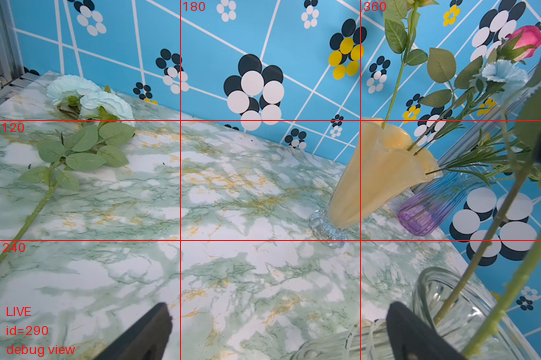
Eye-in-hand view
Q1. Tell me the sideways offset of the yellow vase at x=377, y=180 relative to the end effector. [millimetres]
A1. Right: 162 mm.

